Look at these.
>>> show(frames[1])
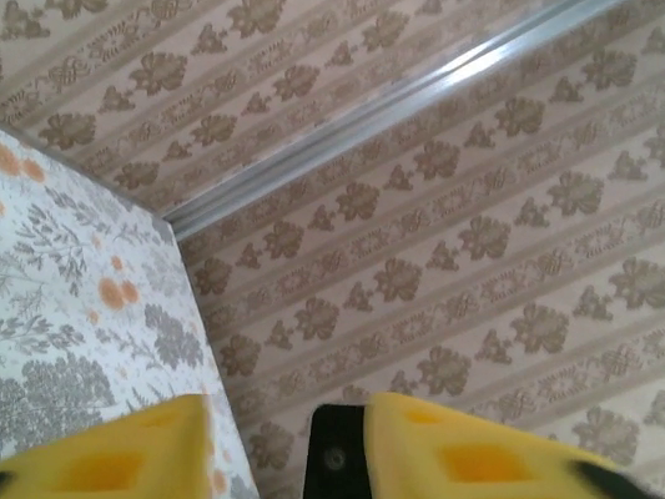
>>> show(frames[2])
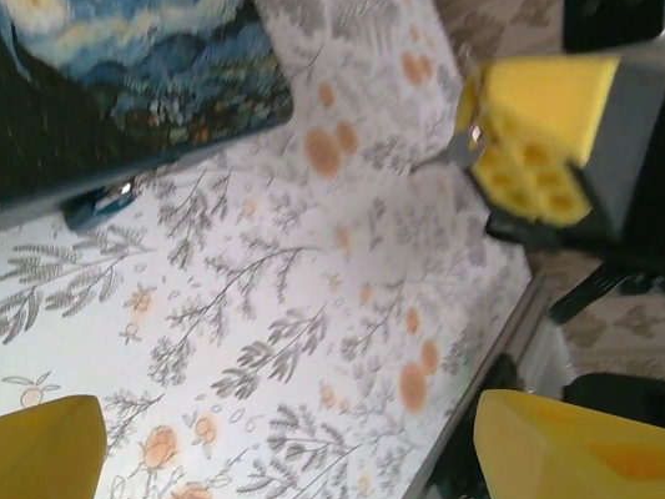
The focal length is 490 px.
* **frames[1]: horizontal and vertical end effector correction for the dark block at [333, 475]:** right by 1.8 centimeters and down by 8.9 centimeters
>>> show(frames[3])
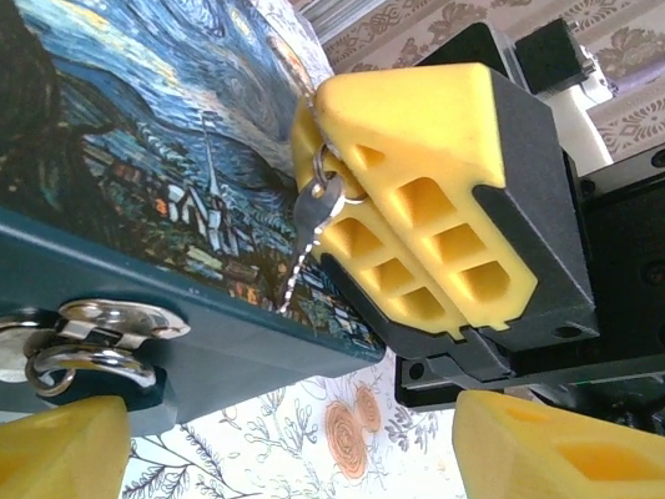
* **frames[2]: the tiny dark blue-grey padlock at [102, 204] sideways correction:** left by 7.7 centimeters
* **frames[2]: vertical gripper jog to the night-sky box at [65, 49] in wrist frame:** up by 5.8 centimeters
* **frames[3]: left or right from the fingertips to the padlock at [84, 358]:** left
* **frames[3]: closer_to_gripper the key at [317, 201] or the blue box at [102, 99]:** the key
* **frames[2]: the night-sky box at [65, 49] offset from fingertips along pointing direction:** 10.0 centimeters
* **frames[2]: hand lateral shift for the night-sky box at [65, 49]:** left by 7.3 centimeters
